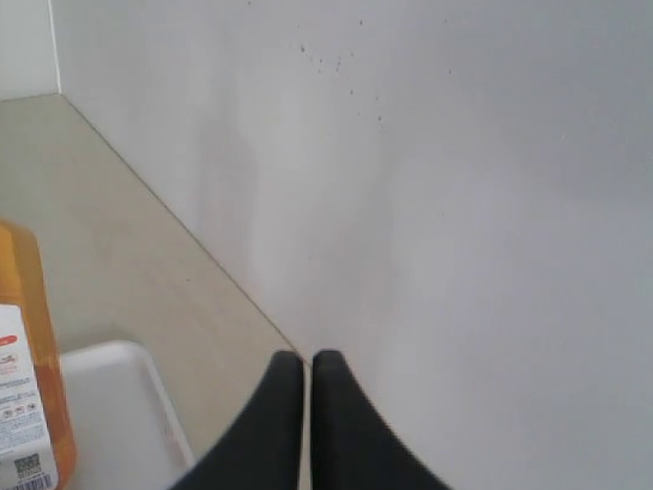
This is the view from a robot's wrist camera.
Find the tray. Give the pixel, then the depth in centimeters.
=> column 118, row 421, 49.2 centimeters
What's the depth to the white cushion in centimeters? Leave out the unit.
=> white cushion not visible
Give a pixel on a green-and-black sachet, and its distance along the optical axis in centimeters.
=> not in the image
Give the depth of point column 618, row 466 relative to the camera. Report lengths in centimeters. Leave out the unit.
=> 32.9
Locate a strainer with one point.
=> can't see any strainer
